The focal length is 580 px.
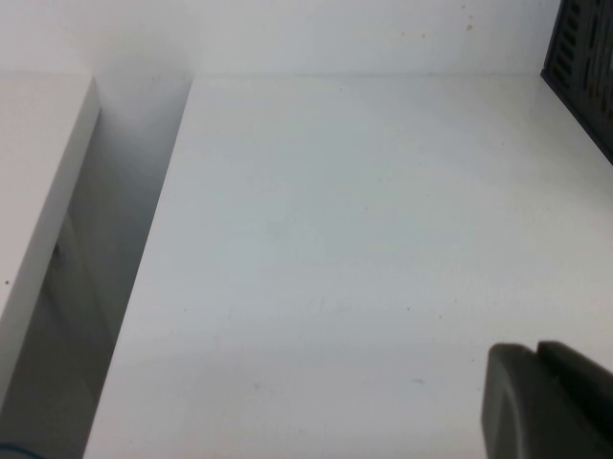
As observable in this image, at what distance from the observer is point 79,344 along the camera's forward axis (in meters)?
0.719

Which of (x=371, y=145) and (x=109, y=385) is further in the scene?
(x=371, y=145)

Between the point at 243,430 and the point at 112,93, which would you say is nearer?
the point at 243,430

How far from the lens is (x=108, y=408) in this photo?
27.4cm

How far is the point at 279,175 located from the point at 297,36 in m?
0.182

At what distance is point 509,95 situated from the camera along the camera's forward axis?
21.49 inches

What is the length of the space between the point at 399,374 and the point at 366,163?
20.0 cm

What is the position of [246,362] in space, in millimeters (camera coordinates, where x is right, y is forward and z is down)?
(-29, 294, 64)

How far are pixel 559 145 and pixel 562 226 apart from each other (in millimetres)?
113

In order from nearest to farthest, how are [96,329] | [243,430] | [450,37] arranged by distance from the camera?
[243,430], [450,37], [96,329]

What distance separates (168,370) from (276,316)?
64 mm

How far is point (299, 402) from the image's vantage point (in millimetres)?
278

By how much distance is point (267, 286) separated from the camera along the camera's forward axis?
1.107ft

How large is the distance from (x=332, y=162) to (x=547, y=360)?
1.165ft

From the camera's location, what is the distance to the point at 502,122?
50.4 cm

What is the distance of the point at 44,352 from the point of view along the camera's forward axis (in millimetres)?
679

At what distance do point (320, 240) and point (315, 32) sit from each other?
0.258 meters

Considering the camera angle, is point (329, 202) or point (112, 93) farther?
point (112, 93)

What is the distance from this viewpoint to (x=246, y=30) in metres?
0.536

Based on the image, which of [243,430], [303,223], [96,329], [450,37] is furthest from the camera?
[96,329]

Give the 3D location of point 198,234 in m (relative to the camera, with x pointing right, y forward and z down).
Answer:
(-0.067, 0.373, -0.002)

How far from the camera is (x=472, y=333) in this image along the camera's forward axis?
0.315 m

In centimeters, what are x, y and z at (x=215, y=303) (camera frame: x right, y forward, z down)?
(-4.9, 32.6, 3.8)
